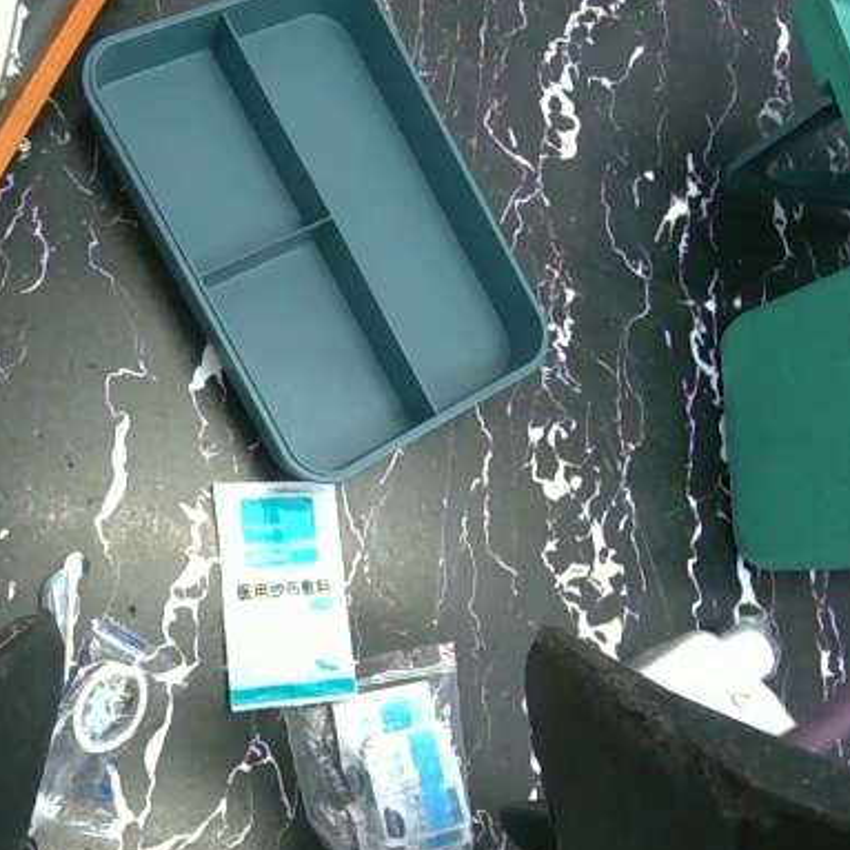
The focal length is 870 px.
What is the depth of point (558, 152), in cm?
47.5
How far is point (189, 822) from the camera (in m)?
0.38
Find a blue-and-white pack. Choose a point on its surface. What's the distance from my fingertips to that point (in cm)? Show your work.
Where the fingertips would meet: at (288, 642), depth: about 14.9 cm
Blue-and-white pack: at (278, 531), depth: about 39.9 cm
Forward = object depth - fingertip depth = 39.9 - 14.9 = 25.0 cm
Right of the fingertips: about -0.8 cm
Down from the fingertips: about -1.9 cm
Total distance = sqrt(forward^2 + right^2 + down^2) = sqrt(25.0^2 + (-0.8)^2 + (-1.9)^2) = 25.1 cm
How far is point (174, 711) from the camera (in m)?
0.38
